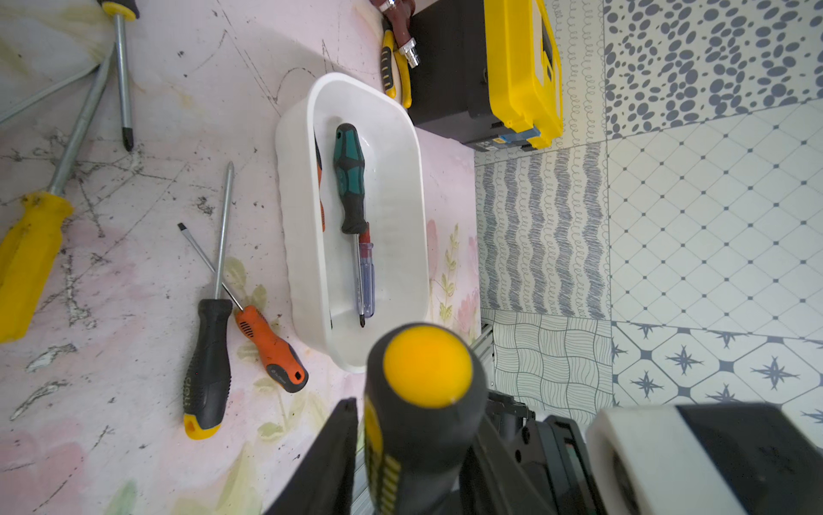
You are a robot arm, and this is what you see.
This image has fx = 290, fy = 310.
wrist cam up-down from the tool axis to the yellow end cap ... 4.1cm up
jaw alignment to the green-black screwdriver @ x=349, y=179 ... 5.8cm left, 1.5cm up
fingertip distance (the black screwdriver @ x=207, y=357) ... 17.2cm
fingertip plane to the green-black screwdriver @ x=349, y=179 ... 23.7cm
